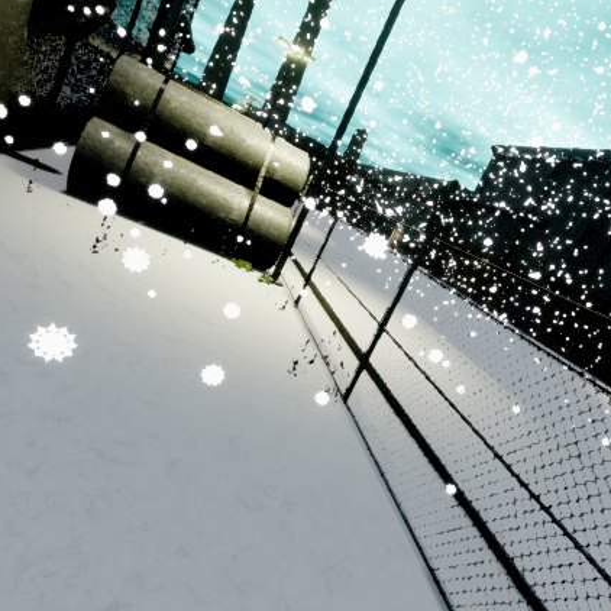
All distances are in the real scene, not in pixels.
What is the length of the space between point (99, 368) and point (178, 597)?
3.02 m

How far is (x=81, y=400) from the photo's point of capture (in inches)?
193

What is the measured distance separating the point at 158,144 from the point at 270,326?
7.06 metres

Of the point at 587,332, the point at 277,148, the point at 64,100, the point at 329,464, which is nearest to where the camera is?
the point at 329,464

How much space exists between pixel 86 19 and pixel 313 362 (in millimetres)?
11122

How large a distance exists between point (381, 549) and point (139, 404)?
9.71 feet

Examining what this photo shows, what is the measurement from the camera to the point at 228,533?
397 centimetres

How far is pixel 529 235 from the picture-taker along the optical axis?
40.4m

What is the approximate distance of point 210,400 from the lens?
591 centimetres

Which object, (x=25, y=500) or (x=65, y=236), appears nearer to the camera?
(x=25, y=500)

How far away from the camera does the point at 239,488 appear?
4550 mm

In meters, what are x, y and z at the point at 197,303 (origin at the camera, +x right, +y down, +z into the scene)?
(-1.97, -0.02, 9.10)

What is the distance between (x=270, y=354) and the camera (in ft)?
27.0

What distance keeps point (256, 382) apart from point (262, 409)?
733 millimetres

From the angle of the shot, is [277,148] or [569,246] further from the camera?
[569,246]

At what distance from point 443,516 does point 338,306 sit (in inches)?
337

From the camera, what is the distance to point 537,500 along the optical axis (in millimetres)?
3578

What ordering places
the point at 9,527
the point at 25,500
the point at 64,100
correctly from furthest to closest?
the point at 64,100, the point at 25,500, the point at 9,527

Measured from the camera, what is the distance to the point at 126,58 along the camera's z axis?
13194 millimetres

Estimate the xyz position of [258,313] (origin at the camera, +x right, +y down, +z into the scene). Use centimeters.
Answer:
(-95, 20, 1017)

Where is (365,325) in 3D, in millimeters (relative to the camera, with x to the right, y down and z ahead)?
(1749, 575, 12956)

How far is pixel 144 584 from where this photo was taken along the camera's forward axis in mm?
3258

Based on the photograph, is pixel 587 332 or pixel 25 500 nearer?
pixel 25 500
